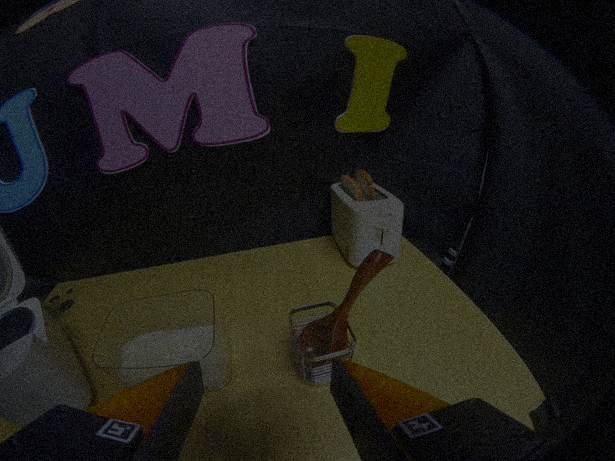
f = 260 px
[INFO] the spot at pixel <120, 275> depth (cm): 59.3
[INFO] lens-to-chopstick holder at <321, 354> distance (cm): 30.5
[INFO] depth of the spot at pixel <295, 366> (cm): 36.6
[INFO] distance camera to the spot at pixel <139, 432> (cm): 4.8
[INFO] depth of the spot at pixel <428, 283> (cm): 53.6
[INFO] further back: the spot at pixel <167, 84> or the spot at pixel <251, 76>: spot at pixel <251, 76>
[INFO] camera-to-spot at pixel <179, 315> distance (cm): 39.7
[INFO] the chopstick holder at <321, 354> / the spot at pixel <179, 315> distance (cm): 26.5
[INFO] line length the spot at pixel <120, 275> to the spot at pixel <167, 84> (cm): 59.6
